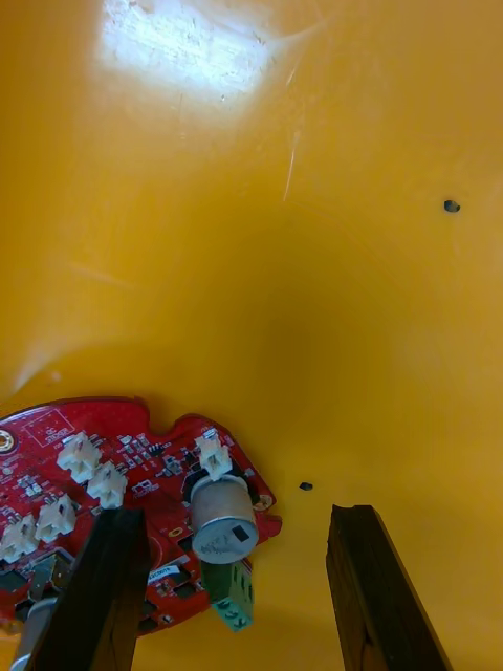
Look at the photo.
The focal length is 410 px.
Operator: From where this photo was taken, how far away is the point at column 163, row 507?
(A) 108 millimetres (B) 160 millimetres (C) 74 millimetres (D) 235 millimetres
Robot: A
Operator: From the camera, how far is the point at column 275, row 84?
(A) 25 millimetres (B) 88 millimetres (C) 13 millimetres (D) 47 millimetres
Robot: B
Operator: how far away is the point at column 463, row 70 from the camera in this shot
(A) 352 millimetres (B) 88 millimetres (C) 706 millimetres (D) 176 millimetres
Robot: B
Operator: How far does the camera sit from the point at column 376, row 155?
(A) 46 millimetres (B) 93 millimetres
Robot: B
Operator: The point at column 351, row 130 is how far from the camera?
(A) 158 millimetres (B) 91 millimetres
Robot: B
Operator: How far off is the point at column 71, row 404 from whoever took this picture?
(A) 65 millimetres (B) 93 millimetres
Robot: B
